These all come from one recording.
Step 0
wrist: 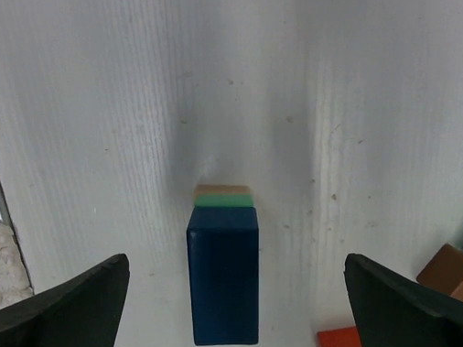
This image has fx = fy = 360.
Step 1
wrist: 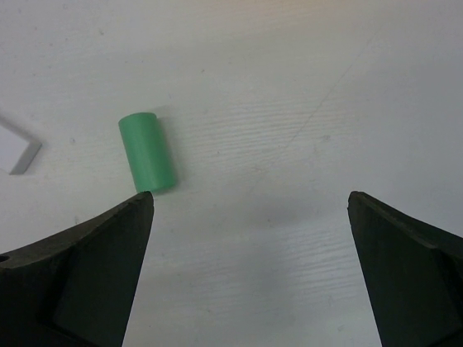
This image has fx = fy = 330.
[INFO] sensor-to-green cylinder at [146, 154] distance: 0.236 m
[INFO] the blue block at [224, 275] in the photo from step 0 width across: 0.029 m
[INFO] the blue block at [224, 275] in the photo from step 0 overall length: 0.061 m
